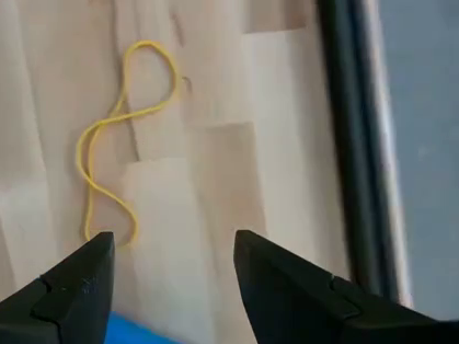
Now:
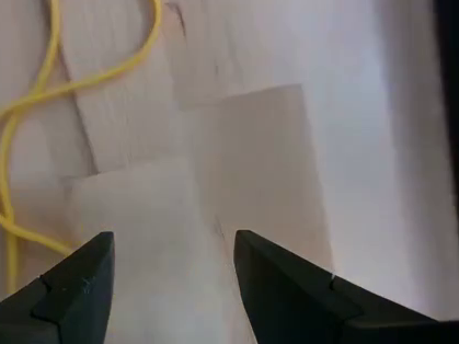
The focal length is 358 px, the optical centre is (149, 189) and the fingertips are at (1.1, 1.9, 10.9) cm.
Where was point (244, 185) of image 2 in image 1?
[218, 176]
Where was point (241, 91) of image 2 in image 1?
[220, 124]
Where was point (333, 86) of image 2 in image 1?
[270, 124]
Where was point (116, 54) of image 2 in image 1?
[153, 100]
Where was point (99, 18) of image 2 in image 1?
[146, 82]
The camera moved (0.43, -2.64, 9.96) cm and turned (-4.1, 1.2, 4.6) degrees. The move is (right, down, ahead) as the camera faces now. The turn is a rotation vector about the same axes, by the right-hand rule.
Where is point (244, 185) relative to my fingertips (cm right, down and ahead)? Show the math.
Same point in image 1: (218, 176)
Lens distortion: small
Corrected for the turn = (218, 176) rotated by (4.1, -1.2, -4.6) degrees = (208, 145)
Shift in y = 145 − 185 = -40 px
Pixels from centre = 145 − 189 = -44 px
Depth = (focal length × move down − pixels from centre × move ahead) ÷ shift = (358 × (-2.64) − (-44) × 9.96) ÷ (-40) = (-945.12 − (-438.24)) ÷ (-40) = -506.88 ÷ (-40) = 12.7 cm
Right of the camera = (x − centre x) × depth ÷ focal length = (244 − 149) × 12.7 ÷ 358 = 3.4 cm
Down from the camera = (y − centre y) × depth ÷ focal length = (185 − 189) × 12.7 ÷ 358 = -0.1 cm
From the fingertips = (right, down, depth) − fingertips = (3.4, -0.1, 12.7) − (1.1, 1.9, 10.9) = (2.3, -2.0, 1.8) cm
Between the fingers? no
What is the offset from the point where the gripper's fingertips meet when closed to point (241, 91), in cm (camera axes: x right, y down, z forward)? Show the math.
Same point in image 1: (220, 124)
Lens distortion: small
Corrected for the turn = (220, 124) rotated by (4.1, -1.2, -4.6) degrees = (207, 92)
Shift in x = 207 − 241 = -34 px
Pixels from centre = 207 − 149 = 58 px
Depth = (focal length × move right − pixels from centre × move ahead) ÷ shift = (358 × 0.43 − 58 × 9.96) ÷ (-34) = (153.94 − 577.68) ÷ (-34) = -423.74 ÷ (-34) = 12.5 cm
Right of the camera = (x − centre x) × depth ÷ focal length = (241 − 149) × 12.5 ÷ 358 = 3.2 cm
Down from the camera = (y − centre y) × depth ÷ focal length = (91 − 189) × 12.5 ÷ 358 = -3.4 cm
From the fingertips = (right, down, depth) − fingertips = (3.2, -3.4, 12.5) − (1.1, 1.9, 10.9) = (2.1, -5.3, 1.6) cm
Between the fingers? no
